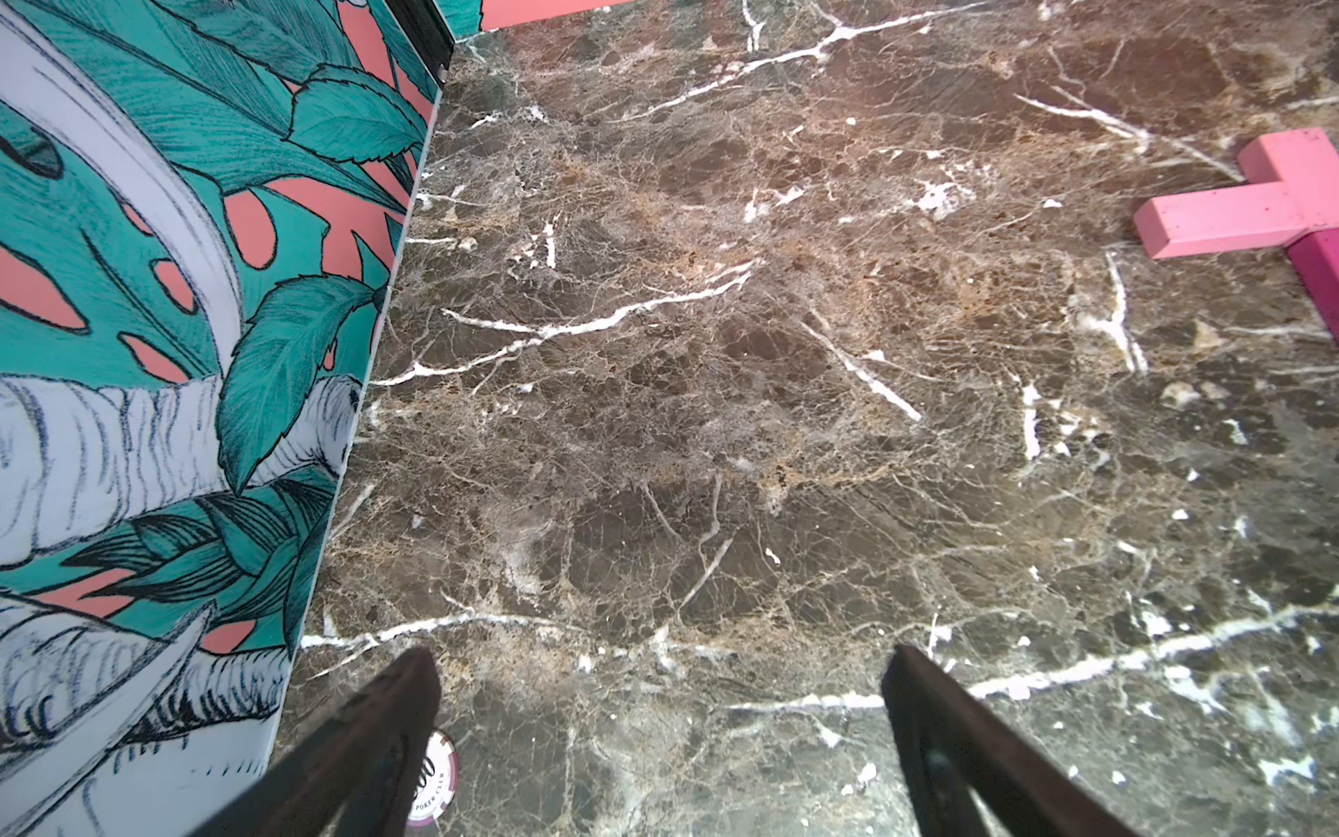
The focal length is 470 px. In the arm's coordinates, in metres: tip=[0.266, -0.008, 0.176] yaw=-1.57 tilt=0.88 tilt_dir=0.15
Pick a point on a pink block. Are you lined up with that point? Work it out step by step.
Pink block: pixel (1201, 216)
Going straight down, the gripper lands at: (715, 637)
Offset right in the image ≈ 0.271 m
Offset up in the image ≈ 0.194 m
Image right, in the arm's axes = (cos(yaw), sin(yaw)) = (cos(-1.57), sin(-1.57)) = (0.001, -1.000)
Image up, in the arm's axes = (-sin(yaw), cos(yaw)) = (1.000, 0.001)
Move = offset right · image right + offset up · image up = 0.271 · (0.001, -1.000) + 0.194 · (1.000, 0.001) = (0.194, -0.271) m
New position = tip + move = (0.266, -0.008) + (0.194, -0.271) = (0.460, -0.279) m
Length of the move = √(0.194² + (-0.271)²) = 0.333 m
Lined up (within 0.02 m)? 0.333 ≥ 0.02, so no
